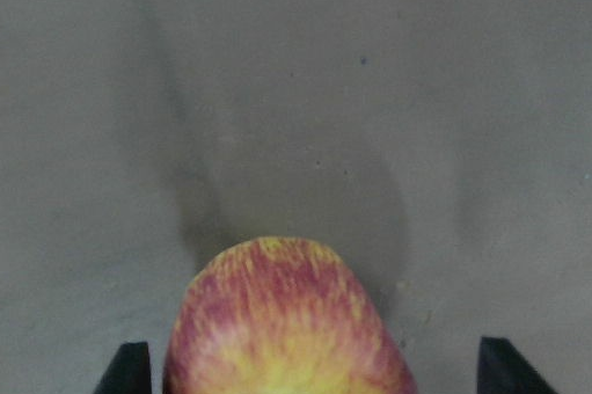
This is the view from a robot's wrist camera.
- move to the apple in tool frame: Left by 9 mm / up by 21 mm / back by 41 mm.
